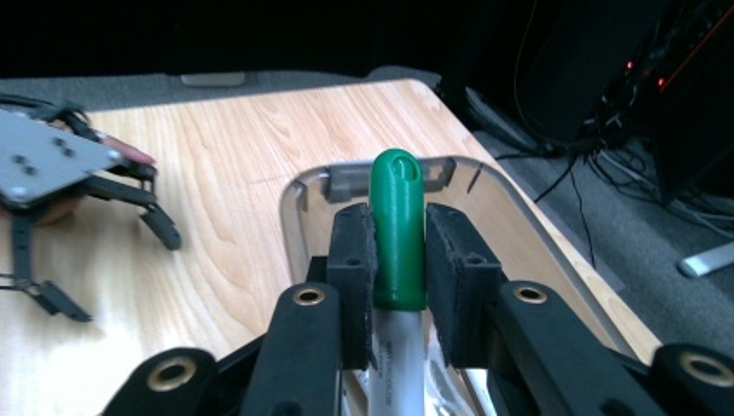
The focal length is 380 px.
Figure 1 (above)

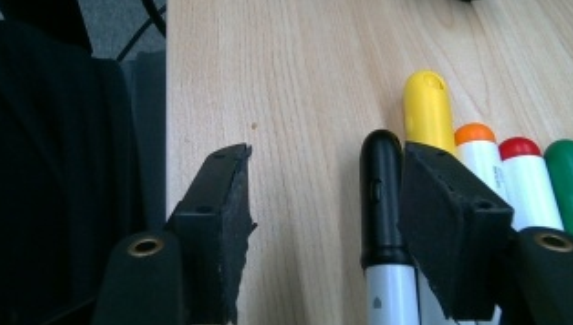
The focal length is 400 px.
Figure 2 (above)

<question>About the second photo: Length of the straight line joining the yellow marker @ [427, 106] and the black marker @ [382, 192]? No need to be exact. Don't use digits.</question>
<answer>four centimetres</answer>
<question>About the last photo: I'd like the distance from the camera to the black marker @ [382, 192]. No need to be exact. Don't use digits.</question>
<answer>thirteen centimetres</answer>
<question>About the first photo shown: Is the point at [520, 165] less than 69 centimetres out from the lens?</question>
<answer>no</answer>
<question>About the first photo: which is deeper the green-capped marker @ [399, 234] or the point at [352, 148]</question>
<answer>the point at [352, 148]</answer>
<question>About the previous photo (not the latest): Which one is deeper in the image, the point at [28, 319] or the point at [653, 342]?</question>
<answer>the point at [653, 342]</answer>
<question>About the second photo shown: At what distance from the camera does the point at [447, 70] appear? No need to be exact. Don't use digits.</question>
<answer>sixteen centimetres</answer>
